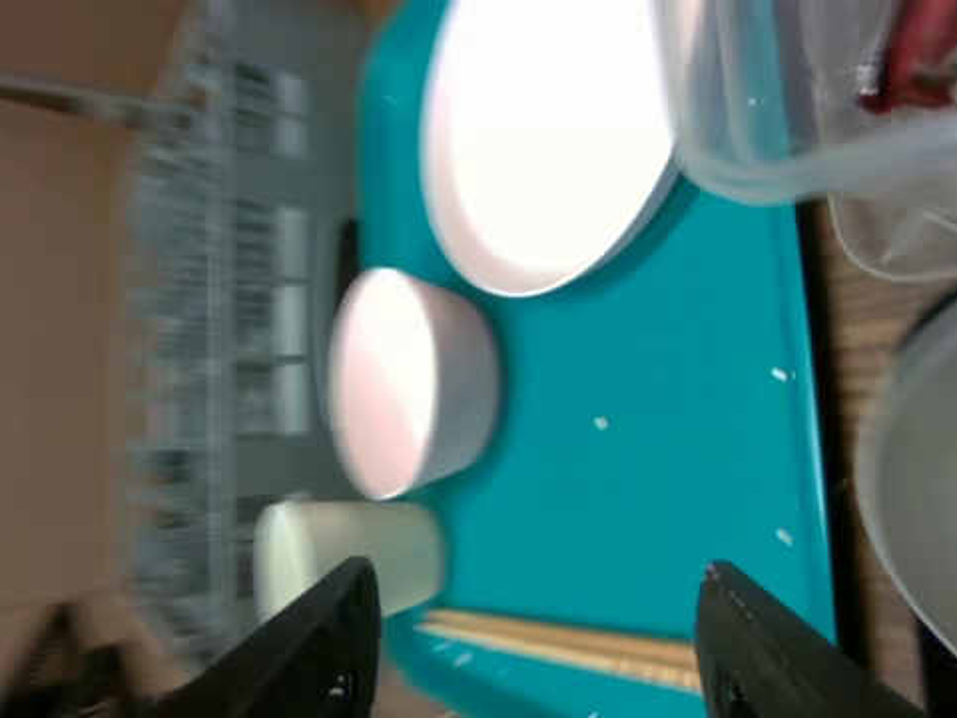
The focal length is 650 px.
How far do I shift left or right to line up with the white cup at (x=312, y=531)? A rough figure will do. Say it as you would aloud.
Eleven centimetres to the left.
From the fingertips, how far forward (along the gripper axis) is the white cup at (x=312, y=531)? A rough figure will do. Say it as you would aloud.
Nineteen centimetres.
